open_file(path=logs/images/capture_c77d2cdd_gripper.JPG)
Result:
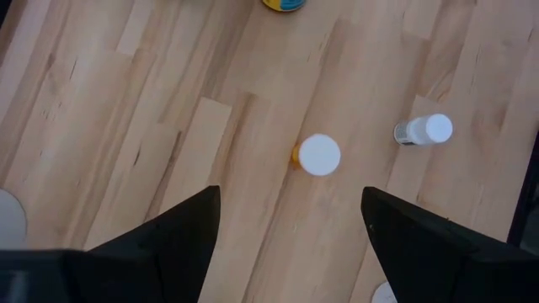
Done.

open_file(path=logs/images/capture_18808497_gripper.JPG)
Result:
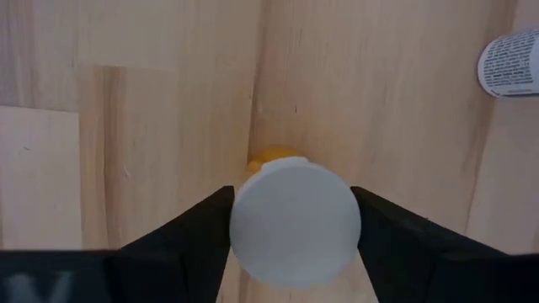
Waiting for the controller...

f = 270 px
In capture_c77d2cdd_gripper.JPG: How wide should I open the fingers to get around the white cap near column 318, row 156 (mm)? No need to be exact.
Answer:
About 45 mm.
